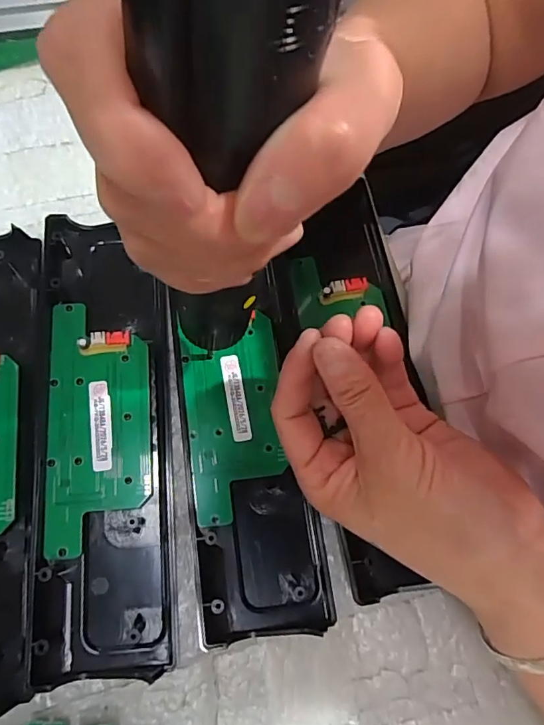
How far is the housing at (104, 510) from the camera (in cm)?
25.9
